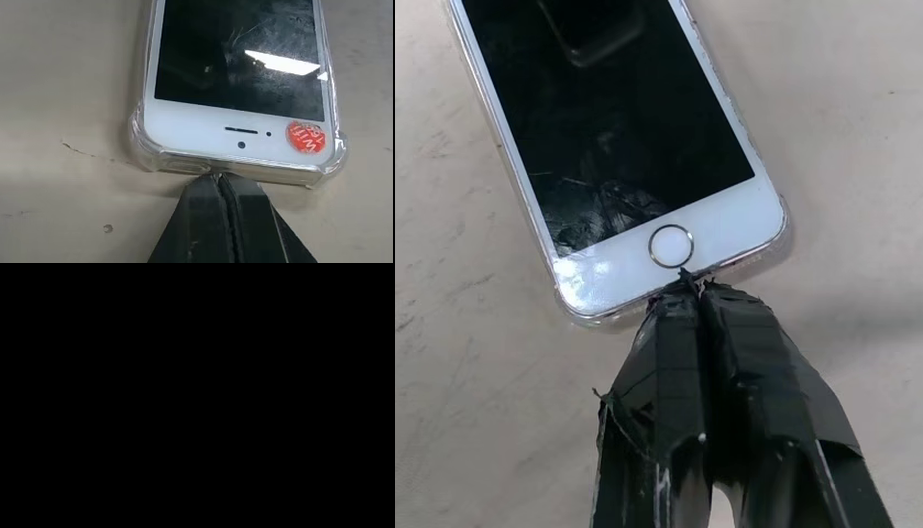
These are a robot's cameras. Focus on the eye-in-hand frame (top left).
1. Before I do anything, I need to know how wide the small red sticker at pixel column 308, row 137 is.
0.5 in
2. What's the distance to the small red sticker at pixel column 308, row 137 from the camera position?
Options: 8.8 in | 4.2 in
4.2 in
